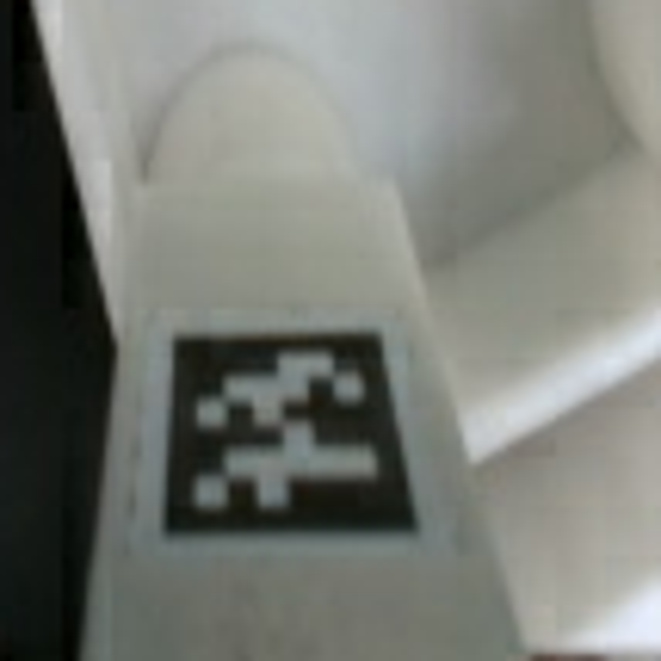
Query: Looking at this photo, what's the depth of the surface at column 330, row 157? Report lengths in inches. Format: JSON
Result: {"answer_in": 5.5}
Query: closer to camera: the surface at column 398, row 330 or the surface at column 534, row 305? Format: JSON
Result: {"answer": "surface at column 398, row 330"}
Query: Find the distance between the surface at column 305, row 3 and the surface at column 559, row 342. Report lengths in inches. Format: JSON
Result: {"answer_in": 1.7}
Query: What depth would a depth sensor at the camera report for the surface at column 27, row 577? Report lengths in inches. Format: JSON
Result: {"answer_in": 6.1}
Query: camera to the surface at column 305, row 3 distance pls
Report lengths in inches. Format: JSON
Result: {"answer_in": 5.5}
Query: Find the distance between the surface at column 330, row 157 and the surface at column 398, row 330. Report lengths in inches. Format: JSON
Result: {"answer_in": 2.0}
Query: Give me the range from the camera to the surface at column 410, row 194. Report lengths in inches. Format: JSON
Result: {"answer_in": 5.9}
